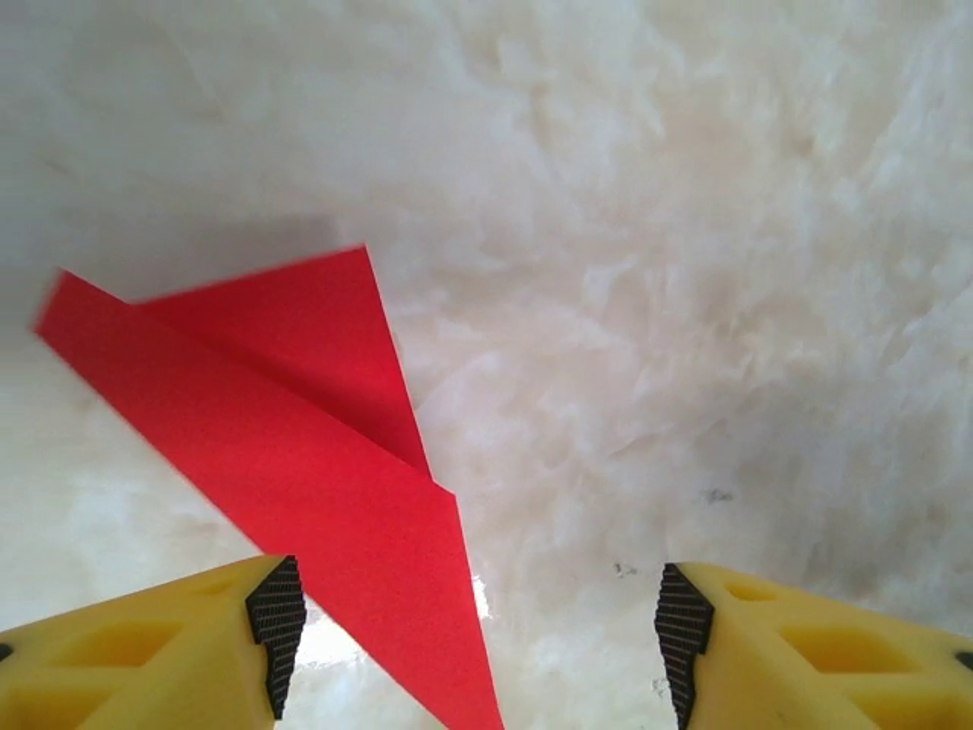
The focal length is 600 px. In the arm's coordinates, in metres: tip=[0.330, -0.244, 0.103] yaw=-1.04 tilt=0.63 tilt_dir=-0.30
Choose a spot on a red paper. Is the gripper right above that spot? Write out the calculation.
Red paper: at (231, 391)
Spot straight below the gripper: (338, 479)
Offset right in the image ≈ -0.028 m
Offset up in the image ≈ 0.026 m
Image right, in the arm's axes = (cos(yaw), sin(yaw)) = (cos(-1.04), sin(-1.04)) = (0.506, -0.862)
Image up, in the arm's axes = (-sin(yaw), cos(yaw)) = (0.862, 0.506)
Move = offset right × image right + offset up × image up = -0.028 × (0.506, -0.862) + 0.026 × (0.862, 0.506) = (0.008, 0.037) m
New position = tip + move = (0.330, -0.244) + (0.008, 0.037) = (0.338, -0.207) m
Distance to move = √(0.008² + 0.037²) = 0.038 m
Lined up (within 0.02 m)? 0.038 ≥ 0.02, so no
